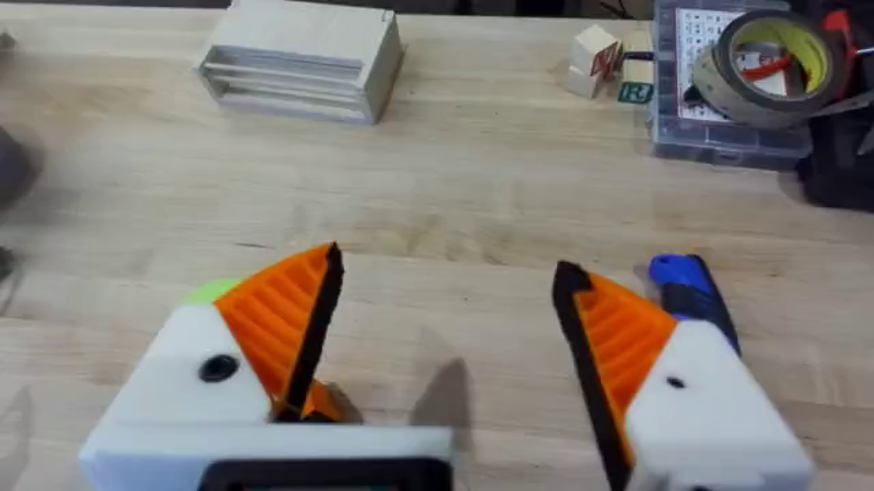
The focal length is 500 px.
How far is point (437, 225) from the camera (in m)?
0.458
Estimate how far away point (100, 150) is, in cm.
52.8
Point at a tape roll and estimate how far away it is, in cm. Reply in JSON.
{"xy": [766, 109], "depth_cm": 41.7}
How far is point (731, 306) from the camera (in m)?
0.406
